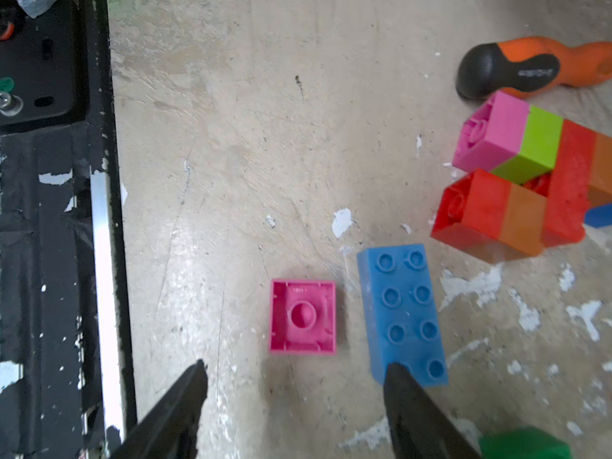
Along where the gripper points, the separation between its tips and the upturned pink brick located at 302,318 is 0.041m.
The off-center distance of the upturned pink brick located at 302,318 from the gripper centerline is 0.003m right.
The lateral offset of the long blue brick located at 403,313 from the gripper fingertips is 0.054m right.
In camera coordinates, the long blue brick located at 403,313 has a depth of 0.138m.
